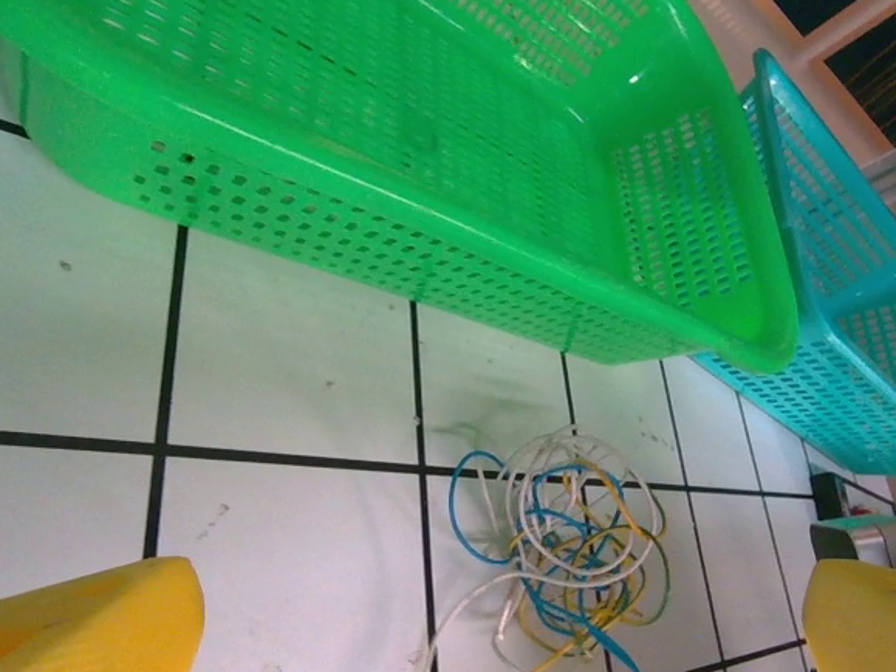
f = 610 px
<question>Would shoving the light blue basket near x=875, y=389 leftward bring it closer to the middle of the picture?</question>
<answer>yes</answer>
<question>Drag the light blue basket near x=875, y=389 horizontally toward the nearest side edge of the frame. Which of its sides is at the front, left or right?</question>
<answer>right</answer>
